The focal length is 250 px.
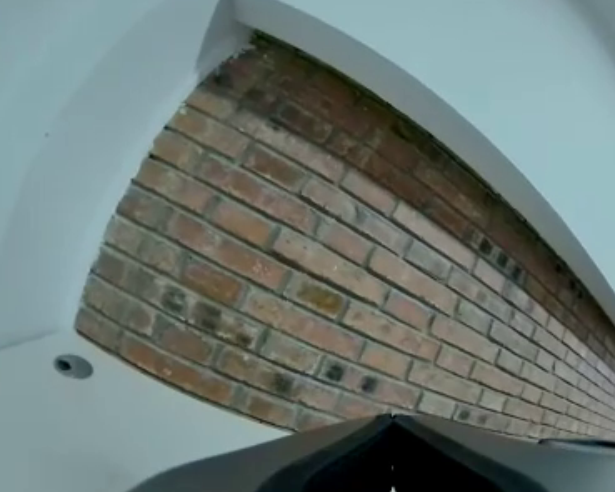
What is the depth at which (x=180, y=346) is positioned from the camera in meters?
0.439

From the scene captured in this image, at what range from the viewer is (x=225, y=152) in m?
0.495

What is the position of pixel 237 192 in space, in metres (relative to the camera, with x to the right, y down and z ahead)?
(-0.129, -0.098, 0.486)

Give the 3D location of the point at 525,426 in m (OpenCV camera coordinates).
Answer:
(0.655, 0.559, 0.457)

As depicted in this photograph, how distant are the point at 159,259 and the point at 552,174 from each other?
0.826m

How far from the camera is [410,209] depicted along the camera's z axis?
513mm

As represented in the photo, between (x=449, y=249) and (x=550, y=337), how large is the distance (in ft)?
1.662

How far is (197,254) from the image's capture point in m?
0.465

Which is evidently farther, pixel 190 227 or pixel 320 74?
pixel 320 74

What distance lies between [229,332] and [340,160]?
38.8 centimetres

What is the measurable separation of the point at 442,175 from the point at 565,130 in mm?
388

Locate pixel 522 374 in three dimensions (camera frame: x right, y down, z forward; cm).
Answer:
(60.1, 35.9, 48.1)

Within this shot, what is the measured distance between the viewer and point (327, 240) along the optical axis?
0.488 metres

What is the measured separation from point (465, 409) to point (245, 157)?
0.760 meters

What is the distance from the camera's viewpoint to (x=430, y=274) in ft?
1.630

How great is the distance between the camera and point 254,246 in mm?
475

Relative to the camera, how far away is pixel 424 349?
1.547 ft

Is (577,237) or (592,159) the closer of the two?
(577,237)

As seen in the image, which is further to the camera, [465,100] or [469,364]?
[469,364]

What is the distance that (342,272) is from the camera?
0.481m

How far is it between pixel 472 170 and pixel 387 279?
0.364 m
